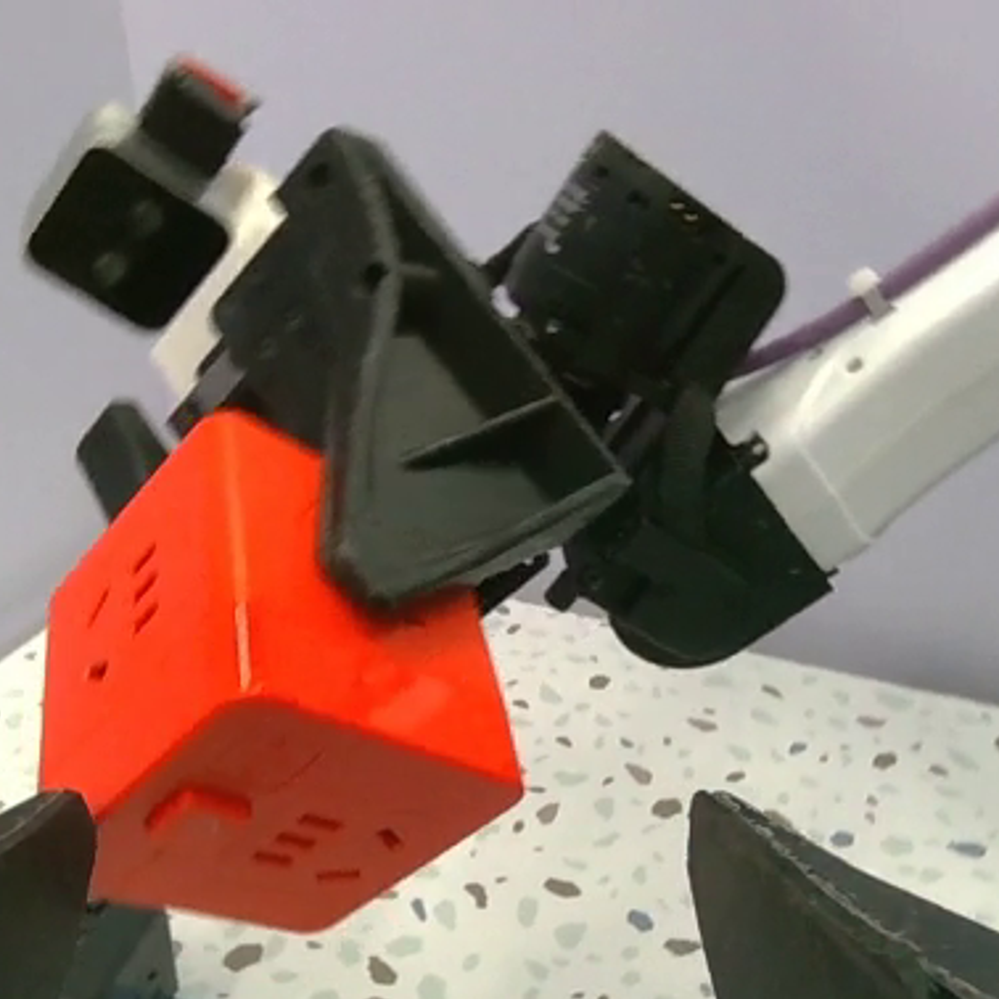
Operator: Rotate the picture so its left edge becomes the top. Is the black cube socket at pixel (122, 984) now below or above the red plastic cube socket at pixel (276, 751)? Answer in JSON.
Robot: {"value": "above"}
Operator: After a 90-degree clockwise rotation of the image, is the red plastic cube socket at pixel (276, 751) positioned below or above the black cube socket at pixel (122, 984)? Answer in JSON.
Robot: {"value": "below"}
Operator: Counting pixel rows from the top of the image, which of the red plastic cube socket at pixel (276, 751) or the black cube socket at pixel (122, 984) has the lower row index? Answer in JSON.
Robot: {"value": "the red plastic cube socket"}
